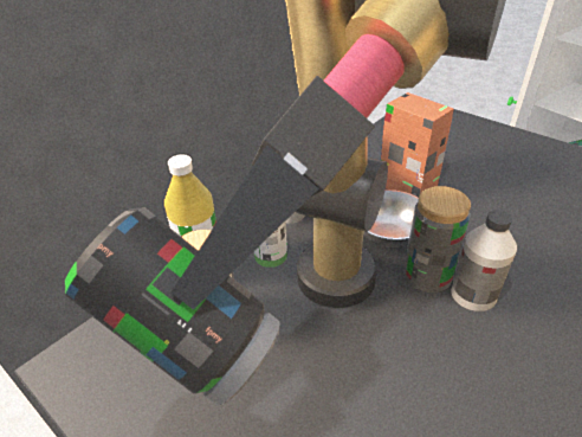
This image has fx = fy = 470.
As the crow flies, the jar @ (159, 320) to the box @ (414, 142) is 64.2 centimetres.
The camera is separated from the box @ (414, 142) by 83.0 centimetres.
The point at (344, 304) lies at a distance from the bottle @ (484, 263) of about 20.1 centimetres.
